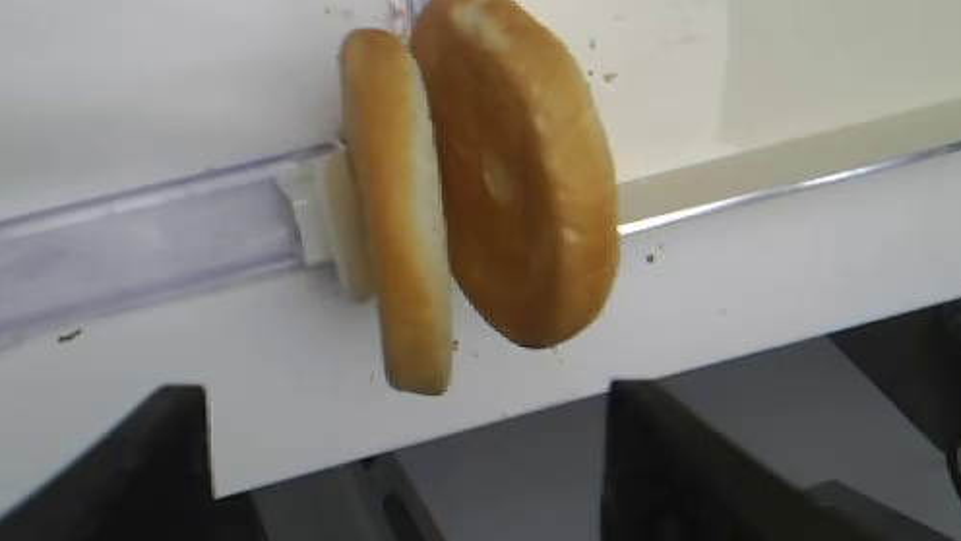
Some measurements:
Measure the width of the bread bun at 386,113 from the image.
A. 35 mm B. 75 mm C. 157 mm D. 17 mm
D
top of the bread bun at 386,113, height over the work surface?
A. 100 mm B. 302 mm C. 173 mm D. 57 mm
A
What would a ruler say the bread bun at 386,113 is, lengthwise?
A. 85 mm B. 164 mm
A
